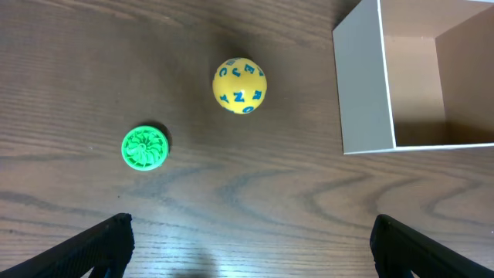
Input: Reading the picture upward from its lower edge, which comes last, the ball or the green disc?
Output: The ball.
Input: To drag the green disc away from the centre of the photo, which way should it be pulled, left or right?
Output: Left.
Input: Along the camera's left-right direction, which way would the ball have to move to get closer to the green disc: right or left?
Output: Left.
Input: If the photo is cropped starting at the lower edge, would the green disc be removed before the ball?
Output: Yes.
